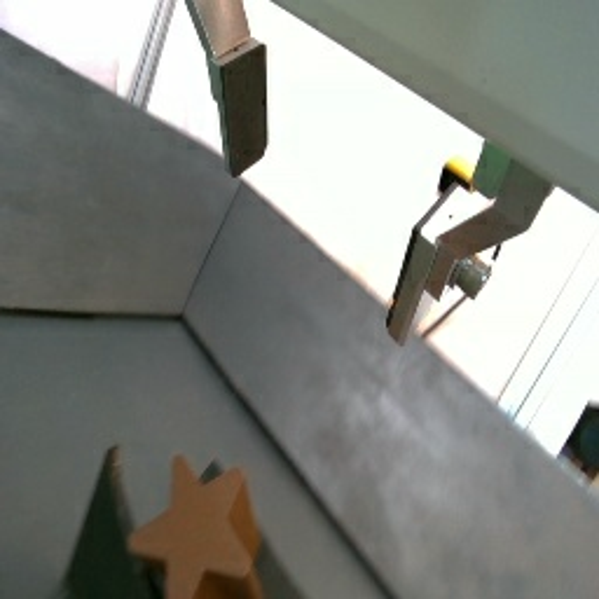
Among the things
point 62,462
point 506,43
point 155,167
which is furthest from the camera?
point 155,167

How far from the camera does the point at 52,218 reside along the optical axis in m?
0.369

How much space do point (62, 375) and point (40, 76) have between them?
0.780ft

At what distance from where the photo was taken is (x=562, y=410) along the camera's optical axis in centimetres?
44.2

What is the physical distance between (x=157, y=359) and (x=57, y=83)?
247 mm

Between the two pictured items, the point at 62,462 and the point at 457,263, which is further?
the point at 62,462

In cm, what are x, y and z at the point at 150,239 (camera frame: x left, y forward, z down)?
(18.0, 46.4, -5.9)

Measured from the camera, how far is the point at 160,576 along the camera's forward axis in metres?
0.177

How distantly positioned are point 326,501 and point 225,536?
9.30 inches

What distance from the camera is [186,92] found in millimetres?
834

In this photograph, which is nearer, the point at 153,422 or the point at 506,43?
the point at 506,43

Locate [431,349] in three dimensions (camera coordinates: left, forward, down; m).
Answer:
(-0.172, 0.451, 0.044)

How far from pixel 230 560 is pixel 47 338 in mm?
285

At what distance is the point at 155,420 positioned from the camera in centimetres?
34.3

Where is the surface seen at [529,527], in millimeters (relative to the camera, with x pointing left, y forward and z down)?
(-231, 352, 164)

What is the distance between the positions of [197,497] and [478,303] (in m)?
0.469

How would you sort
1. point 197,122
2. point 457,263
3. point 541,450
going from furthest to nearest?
point 197,122, point 541,450, point 457,263

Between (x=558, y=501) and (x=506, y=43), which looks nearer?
(x=506, y=43)

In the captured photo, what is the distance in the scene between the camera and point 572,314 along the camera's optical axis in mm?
441

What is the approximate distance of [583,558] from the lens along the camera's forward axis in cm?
33.9

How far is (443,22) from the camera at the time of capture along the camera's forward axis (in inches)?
2.63

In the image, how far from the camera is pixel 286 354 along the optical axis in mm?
456

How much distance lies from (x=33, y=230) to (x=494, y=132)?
1.342 feet
